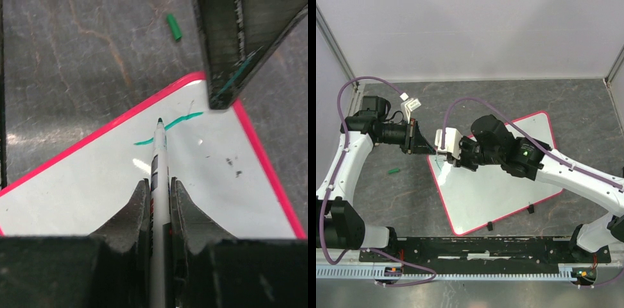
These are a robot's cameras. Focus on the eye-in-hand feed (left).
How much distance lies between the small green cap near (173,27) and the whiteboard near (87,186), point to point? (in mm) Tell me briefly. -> approx 302 mm
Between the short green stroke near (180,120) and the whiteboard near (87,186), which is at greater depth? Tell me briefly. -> The whiteboard.
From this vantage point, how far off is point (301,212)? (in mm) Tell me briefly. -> It's roughly 439 mm from the lens.
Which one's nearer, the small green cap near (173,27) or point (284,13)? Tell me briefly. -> Point (284,13), it seems.
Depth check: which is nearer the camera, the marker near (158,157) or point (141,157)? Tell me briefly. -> The marker near (158,157).
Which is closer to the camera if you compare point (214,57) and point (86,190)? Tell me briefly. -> Point (214,57) is closer.
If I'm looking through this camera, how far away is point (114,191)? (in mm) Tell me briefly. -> Its depth is about 252 mm.
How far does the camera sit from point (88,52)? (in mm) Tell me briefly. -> Close to 406 mm.
